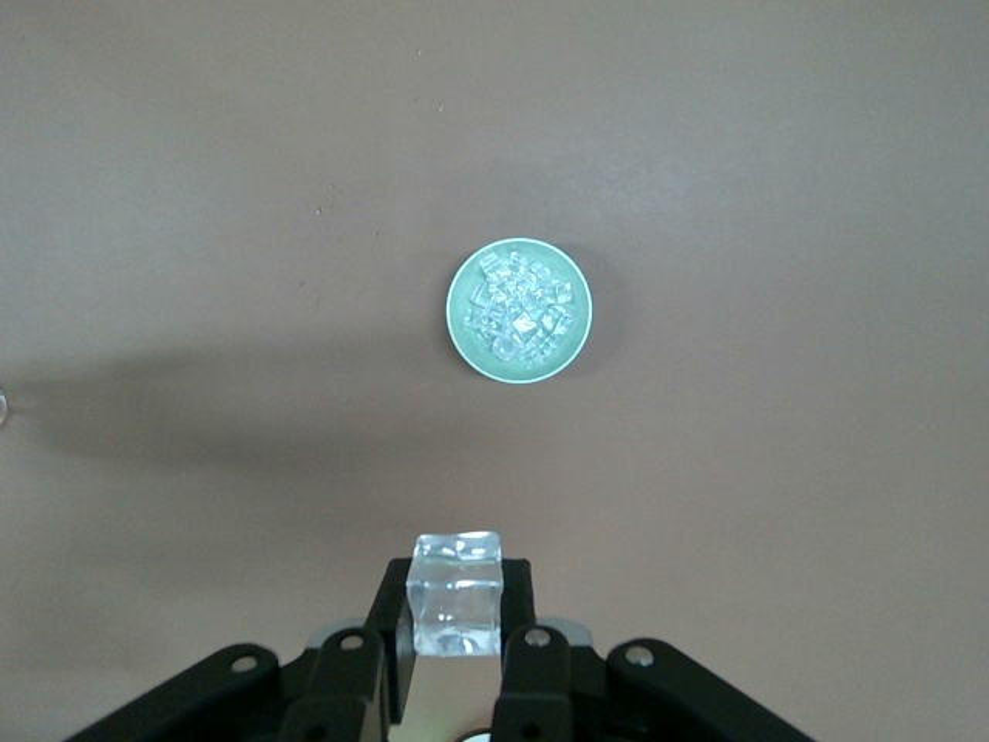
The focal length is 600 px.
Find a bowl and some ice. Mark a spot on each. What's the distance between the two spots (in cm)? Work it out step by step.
Bowl: pixel (513, 371), depth: about 57.8 cm
Ice: pixel (455, 583), depth: about 13.9 cm
Gap across the image: about 5.6 cm
Depth gap = 57.8 - 13.9 = 43.9 cm
Distance = sqrt(gap across the image^2 + depth gap^2) = sqrt(5.6^2 + 43.9^2) = 44.3 cm
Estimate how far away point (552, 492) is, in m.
0.64
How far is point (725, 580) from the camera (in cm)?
65.2
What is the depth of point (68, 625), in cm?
70.6
